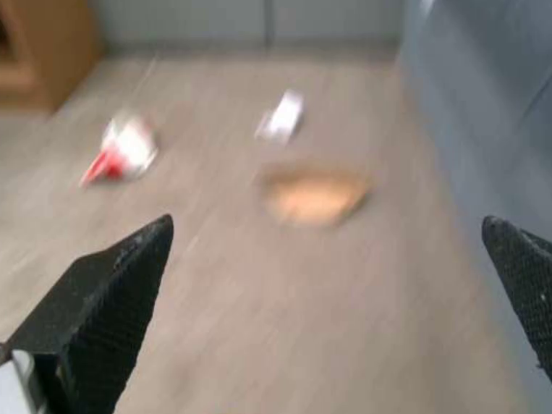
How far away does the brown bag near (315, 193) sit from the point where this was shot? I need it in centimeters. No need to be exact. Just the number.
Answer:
64
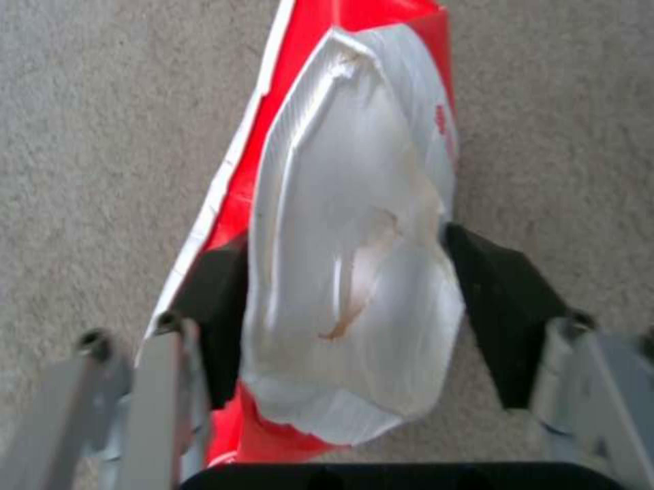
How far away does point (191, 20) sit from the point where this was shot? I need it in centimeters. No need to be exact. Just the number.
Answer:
15
